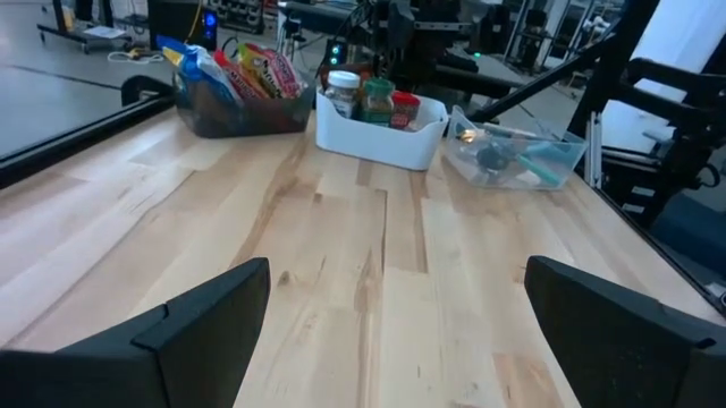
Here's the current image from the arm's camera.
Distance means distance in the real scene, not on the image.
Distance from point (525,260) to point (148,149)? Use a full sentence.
A straight line from point (148,149) to point (525,260) would be 46.8 cm long.
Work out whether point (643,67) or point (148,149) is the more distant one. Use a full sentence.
Given point (643,67) and point (148,149), the farther one from the lens is point (643,67).
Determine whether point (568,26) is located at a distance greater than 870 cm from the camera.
No
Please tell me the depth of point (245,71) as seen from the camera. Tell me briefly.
Measured from the camera, point (245,71) is 53.0 cm away.
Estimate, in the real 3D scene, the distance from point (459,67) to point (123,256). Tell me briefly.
The estimated distance from point (123,256) to point (459,67) is 106.5 cm.
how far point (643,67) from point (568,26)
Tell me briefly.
As the crow flies, point (643,67) to point (568,26) is 495.5 cm.
